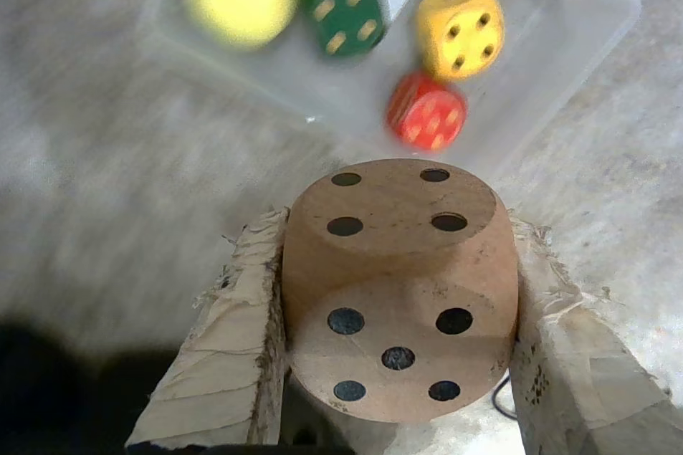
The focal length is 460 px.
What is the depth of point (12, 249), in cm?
40.4
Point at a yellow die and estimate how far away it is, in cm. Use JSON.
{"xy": [460, 17], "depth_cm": 30.2}
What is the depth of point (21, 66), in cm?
32.0
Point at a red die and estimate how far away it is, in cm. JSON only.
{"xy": [425, 114], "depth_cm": 33.9}
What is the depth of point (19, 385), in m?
0.404
